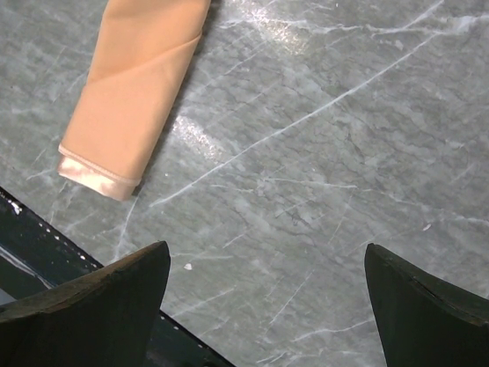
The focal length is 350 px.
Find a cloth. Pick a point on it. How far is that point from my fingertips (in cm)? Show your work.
Where the fingertips would meet: pixel (265, 252), depth ≈ 14.9 cm
Cloth: pixel (149, 37), depth ≈ 31.6 cm
Ahead = object depth − fingertip depth = 31.6 − 14.9 = 16.7 cm
Right of the fingertips ≈ -11.3 cm
Down from the fingertips ≈ -17.7 cm
Distance = √(ahead² + right² + down²) = √(16.7² + (-11.3)² + (-17.7)²) = 26.8 cm
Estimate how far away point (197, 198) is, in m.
0.375
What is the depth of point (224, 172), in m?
0.363
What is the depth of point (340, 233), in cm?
36.3
